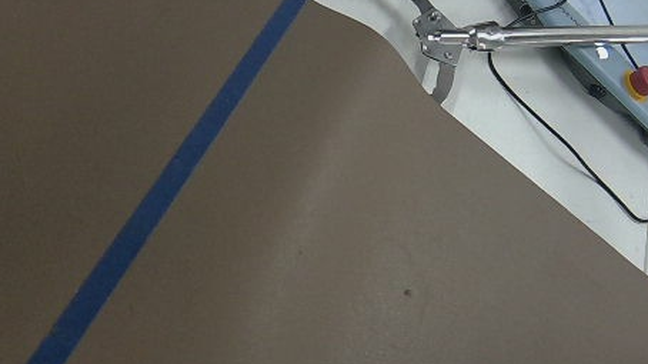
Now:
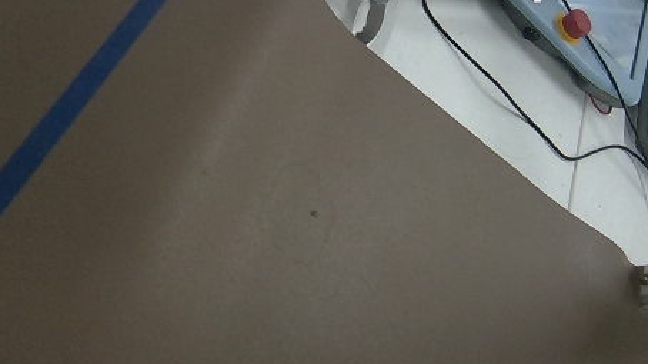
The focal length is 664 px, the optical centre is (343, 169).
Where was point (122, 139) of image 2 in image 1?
[218, 218]
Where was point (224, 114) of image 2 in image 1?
[317, 190]
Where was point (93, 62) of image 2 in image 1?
[189, 138]
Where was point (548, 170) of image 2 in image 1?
[621, 233]
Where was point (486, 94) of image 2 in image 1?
[555, 154]
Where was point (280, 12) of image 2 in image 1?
[367, 81]
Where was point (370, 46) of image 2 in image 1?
[439, 107]
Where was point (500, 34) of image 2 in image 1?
[566, 92]
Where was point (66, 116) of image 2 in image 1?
[164, 196]
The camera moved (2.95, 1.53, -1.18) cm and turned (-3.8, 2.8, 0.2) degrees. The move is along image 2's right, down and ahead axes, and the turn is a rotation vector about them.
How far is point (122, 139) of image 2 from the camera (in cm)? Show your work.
In image 1: (218, 218)
Lens distortion: small
With the camera's turn undone = (218, 218) rotated by (3.8, -2.8, -0.2) degrees = (185, 175)
Disparity in x = 185 - 122 = 63 px
Pixels from centre = 185 - 343 = -158 px
Depth = (focal length * move right - pixels from centre * move ahead) / disparity = (664 * 2.95 - (-158) * (-1.18)) / 63 = (1958.8 - 186.44) / 63 = 1772.36 / 63 = 28.1 cm
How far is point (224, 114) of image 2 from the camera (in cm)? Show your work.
In image 1: (317, 190)
Lens distortion: small
With the camera's turn undone = (317, 190) rotated by (3.8, -2.8, -0.2) degrees = (284, 146)
Disparity in x = 284 - 224 = 60 px
Pixels from centre = 284 - 343 = -59 px
Depth = (focal length * move right - pixels from centre * move ahead) / disparity = (664 * 2.95 - (-59) * (-1.18)) / 60 = (1958.8 - 69.62) / 60 = 1889.18 / 60 = 31.5 cm
